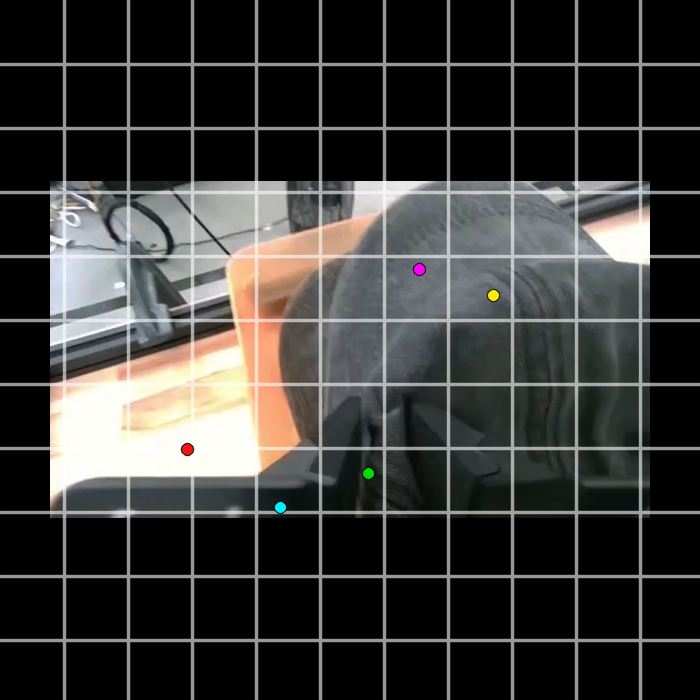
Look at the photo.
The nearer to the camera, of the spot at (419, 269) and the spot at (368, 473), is the spot at (368, 473).
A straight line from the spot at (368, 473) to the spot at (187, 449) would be 6.8 inches long.
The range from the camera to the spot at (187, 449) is 8.6 inches.
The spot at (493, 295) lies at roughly 3.8 inches from the camera.
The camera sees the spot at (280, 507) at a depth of 1.4 inches.
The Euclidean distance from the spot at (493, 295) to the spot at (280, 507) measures 3.4 inches.
